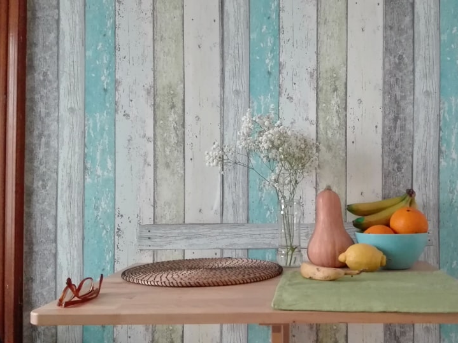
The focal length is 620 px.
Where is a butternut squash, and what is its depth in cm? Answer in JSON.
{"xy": [328, 231], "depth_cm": 140.6}
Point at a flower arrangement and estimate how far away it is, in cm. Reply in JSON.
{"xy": [276, 158], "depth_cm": 156.0}
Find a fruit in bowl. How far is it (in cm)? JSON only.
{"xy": [393, 229], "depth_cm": 142.6}
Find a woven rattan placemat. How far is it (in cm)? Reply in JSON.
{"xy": [202, 272], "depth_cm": 134.5}
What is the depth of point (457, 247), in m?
1.677
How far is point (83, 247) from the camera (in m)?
1.688
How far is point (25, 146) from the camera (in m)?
1.697
